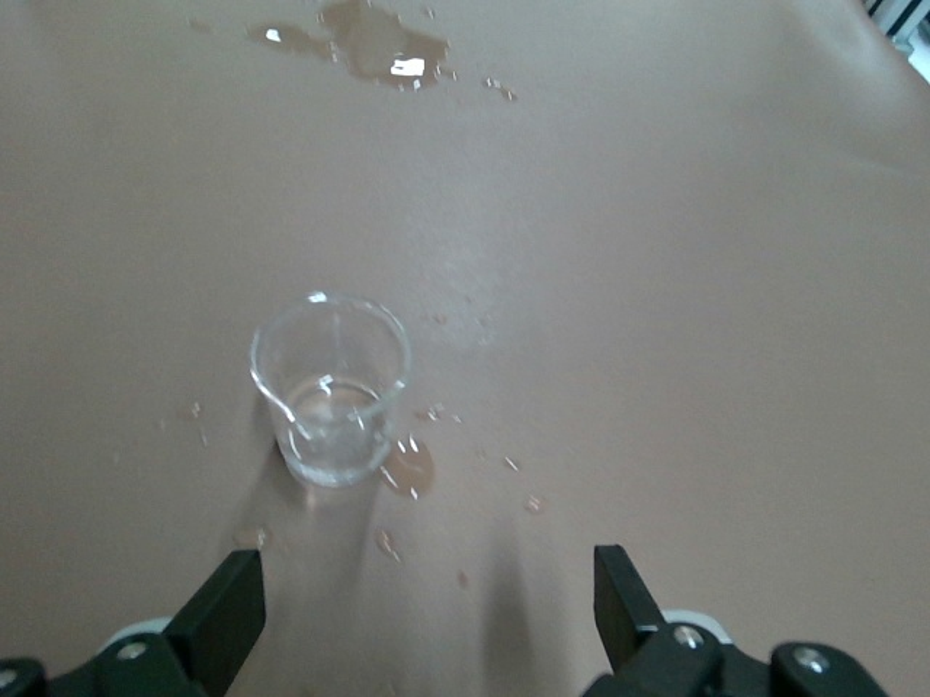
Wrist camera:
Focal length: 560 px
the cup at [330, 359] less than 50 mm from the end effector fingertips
no
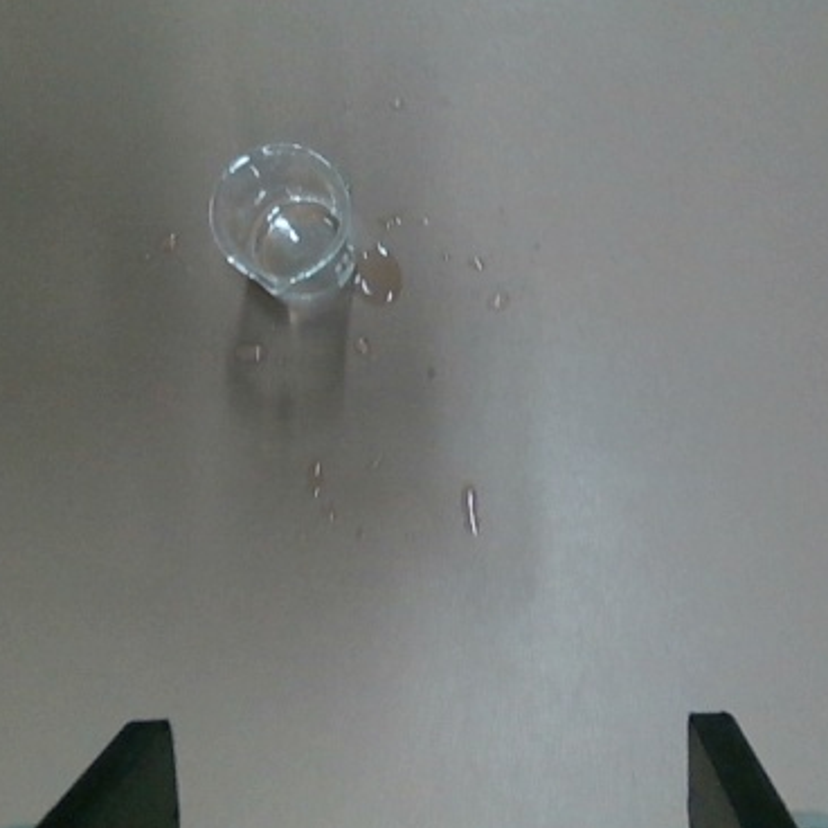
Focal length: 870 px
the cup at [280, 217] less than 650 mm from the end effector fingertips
yes
